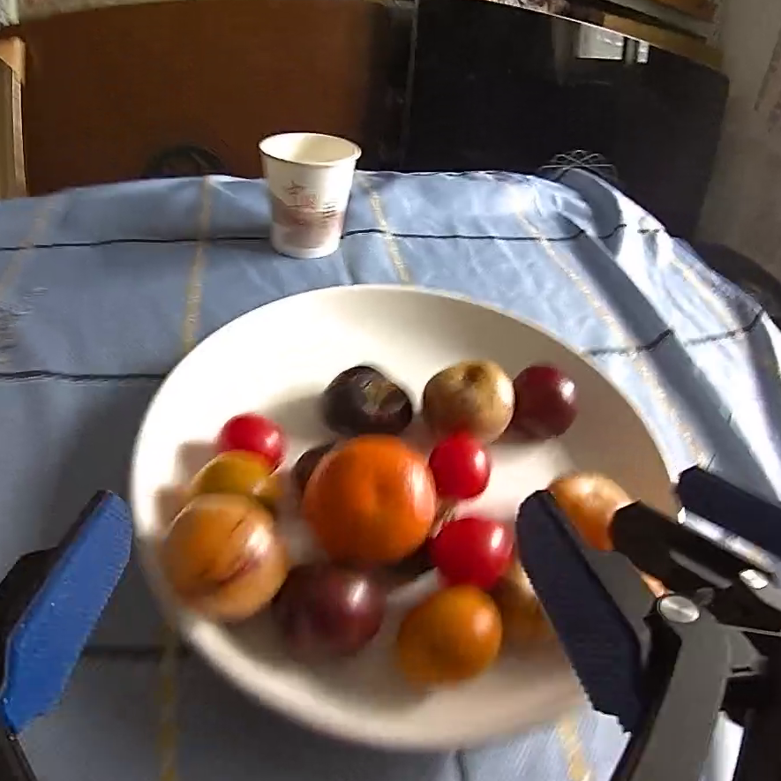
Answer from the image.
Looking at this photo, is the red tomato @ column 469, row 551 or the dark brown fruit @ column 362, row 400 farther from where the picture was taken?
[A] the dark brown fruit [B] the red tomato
A

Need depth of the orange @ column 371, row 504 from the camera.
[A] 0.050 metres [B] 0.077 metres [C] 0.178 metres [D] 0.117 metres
C

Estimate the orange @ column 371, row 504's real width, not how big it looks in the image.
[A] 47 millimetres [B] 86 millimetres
A

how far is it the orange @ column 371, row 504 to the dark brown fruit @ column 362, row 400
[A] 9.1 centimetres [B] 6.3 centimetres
A

